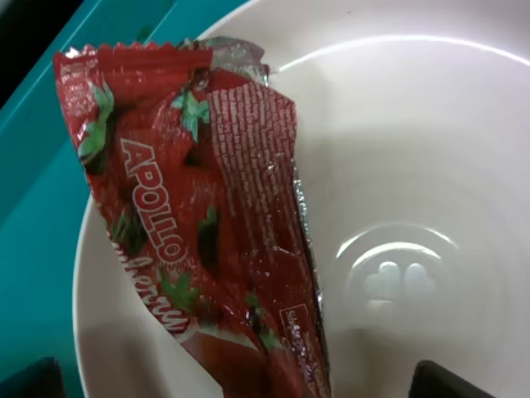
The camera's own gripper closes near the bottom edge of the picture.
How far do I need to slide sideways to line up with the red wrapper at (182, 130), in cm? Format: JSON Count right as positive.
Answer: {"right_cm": -1.2}
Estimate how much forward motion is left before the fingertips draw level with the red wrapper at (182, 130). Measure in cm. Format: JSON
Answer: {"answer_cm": 2.7}
